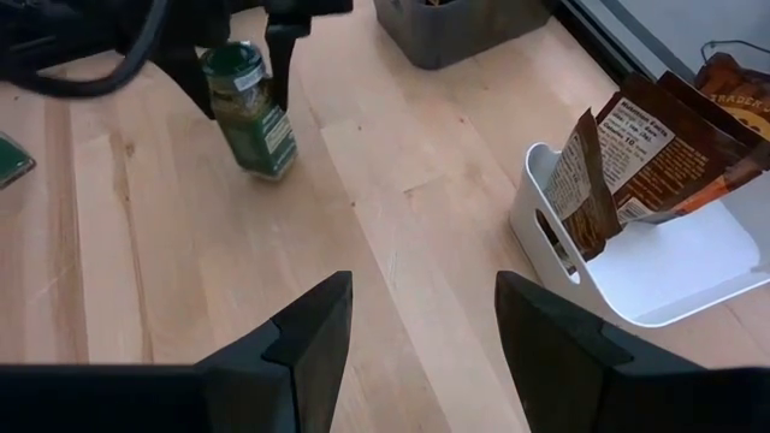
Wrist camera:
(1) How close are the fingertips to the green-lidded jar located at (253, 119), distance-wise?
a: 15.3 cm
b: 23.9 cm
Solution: b
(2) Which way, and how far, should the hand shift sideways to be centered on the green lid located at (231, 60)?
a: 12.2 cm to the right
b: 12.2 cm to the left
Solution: b
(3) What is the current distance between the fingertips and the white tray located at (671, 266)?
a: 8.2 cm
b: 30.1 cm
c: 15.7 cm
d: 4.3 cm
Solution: b
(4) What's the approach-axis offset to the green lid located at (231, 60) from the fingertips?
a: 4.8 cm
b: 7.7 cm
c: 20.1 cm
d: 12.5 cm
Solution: c
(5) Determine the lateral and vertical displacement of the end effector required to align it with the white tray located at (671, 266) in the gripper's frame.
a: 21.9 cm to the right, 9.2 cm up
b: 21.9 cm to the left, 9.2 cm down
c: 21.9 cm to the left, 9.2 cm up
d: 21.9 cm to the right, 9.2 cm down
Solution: d
